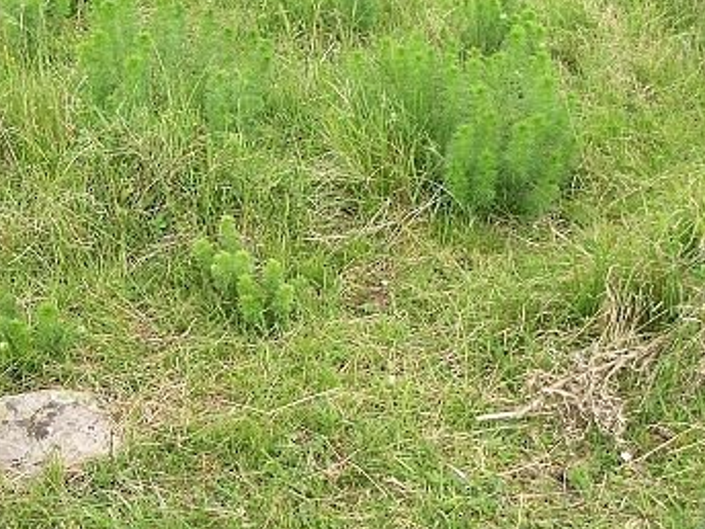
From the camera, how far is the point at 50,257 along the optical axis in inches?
148

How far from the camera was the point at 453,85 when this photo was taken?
4.01m

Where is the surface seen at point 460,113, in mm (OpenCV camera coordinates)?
(327, -460, 3981)

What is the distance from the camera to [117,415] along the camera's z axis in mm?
3295

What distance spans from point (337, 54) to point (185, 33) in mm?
555

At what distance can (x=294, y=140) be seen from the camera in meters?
4.19

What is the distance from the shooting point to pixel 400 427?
323cm

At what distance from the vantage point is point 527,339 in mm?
3472

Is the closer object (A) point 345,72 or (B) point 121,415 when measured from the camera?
(B) point 121,415

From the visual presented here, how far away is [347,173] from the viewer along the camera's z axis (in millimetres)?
3994

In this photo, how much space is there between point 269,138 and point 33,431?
137 cm

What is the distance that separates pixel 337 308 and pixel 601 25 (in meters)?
1.88

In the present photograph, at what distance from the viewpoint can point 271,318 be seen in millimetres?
3572

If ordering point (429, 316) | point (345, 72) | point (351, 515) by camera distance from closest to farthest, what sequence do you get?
point (351, 515) < point (429, 316) < point (345, 72)

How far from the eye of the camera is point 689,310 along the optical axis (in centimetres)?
344

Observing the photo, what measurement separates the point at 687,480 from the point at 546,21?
2.37 meters

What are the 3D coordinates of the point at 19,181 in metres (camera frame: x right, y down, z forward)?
(-1.04, -0.26, 3.99)

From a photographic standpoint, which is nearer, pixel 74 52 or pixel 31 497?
pixel 31 497

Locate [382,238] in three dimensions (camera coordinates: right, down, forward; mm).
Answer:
(88, -76, 3886)

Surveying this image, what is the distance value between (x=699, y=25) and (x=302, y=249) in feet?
6.57

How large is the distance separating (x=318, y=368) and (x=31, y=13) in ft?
7.09

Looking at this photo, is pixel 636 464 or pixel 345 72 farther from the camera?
pixel 345 72

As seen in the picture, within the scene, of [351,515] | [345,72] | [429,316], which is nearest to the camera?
[351,515]
